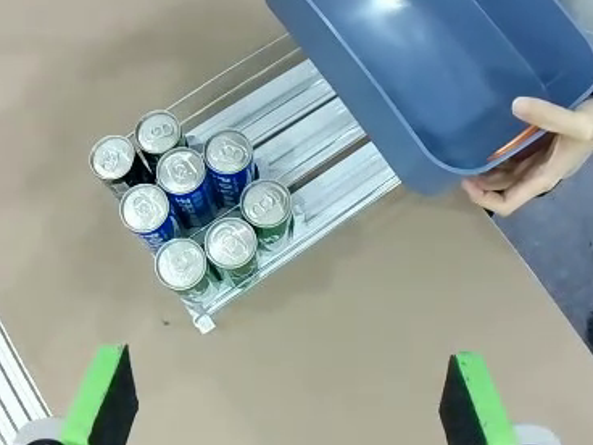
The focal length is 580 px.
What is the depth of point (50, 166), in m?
0.745
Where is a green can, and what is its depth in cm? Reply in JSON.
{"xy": [268, 210], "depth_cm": 57.5}
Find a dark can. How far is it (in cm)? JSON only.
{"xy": [228, 147], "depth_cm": 59.7}
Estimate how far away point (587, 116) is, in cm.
40.9
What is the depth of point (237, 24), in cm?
80.7
